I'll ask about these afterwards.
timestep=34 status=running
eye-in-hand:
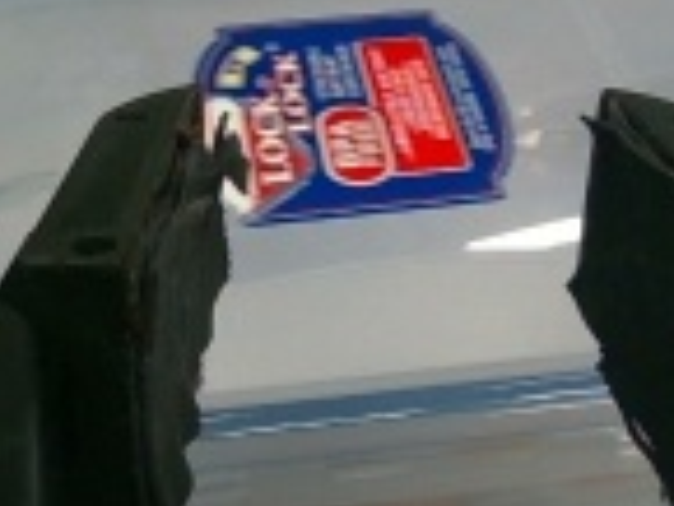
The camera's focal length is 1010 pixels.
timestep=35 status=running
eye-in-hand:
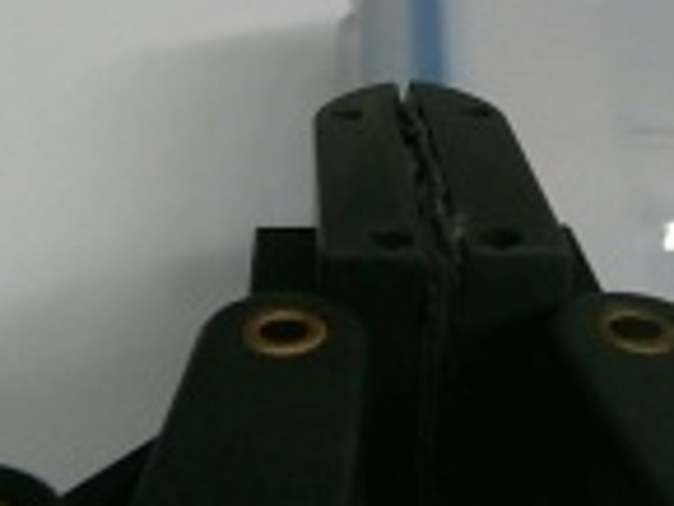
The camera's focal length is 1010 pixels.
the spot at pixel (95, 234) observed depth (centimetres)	18.9
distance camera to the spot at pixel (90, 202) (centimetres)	19.2
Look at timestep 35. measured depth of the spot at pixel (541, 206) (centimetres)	8.7
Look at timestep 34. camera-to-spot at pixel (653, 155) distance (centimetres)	9.4
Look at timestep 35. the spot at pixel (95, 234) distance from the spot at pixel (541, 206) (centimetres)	12.0
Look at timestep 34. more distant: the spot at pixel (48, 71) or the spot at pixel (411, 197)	spot at pixel (48, 71)
